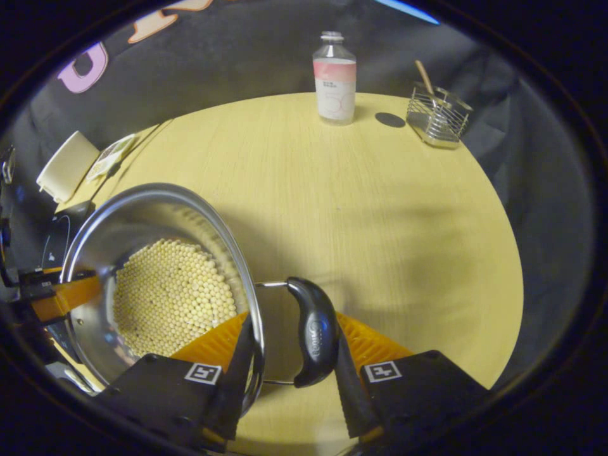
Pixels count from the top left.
How much distance separates the camera from the surface at 159,322? [cm]
15.8cm
How much distance separates the camera from the pot @ 162,190? [cm]
14.9cm
How much distance separates the camera from the surface at 423,353? [cm]
6.4cm
How much distance separates the camera from the surface at 239,305? [cm]
16.0cm
How much distance separates the camera from the surface at 385,161? [cm]
24.4cm
How much distance separates the camera from the surface at 149,320? [cm]
15.8cm
Please tell me the depth of the surface at 397,210 as seen from the camera. [cm]
20.8cm
Depth to the surface at 166,349, please. [cm]
14.0cm
